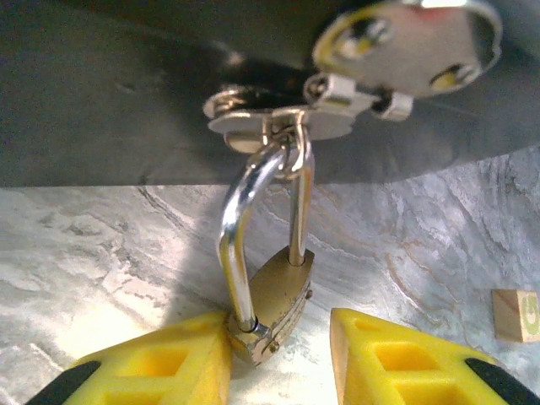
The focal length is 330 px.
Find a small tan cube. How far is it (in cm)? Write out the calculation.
Pixel: (515, 314)
Endpoints: (515, 289), (515, 342)
Size in pixels = 342 - 289 = 53 px
Actual size ≈ 3.0 cm
Distance from the camera = focal length × actual size / size in pixels = 330 × 3.0 / 53 = 18.7 cm
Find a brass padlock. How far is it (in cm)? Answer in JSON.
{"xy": [275, 295], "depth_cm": 8.8}
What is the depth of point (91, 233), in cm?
8.2
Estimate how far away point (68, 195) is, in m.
0.081
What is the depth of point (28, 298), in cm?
7.3
